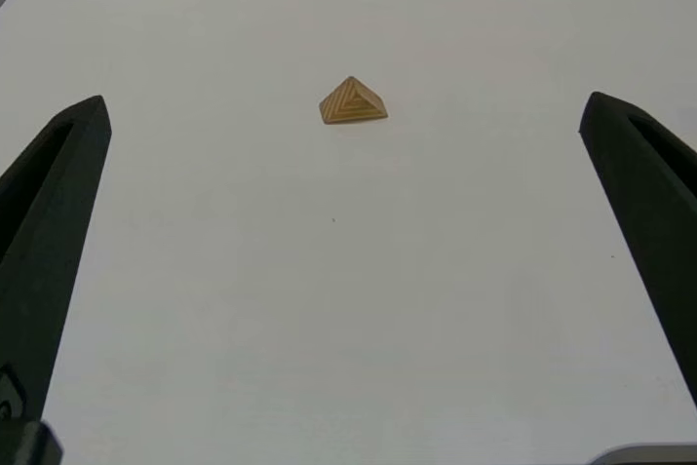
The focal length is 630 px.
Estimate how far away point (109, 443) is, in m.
0.286
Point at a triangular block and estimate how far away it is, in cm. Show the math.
Location: (353, 104)
Opposite edges: (321, 102), (377, 96)
Apparent span = sqrt((377 - 321)**2 + (102 - 96)**2) = 56 px
True span ~ 4.2 cm
Depth = focal length * true span / apparent span = 630 * 4.2 / 56 = 47.2 cm
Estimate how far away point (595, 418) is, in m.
0.290
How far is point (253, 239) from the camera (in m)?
0.377
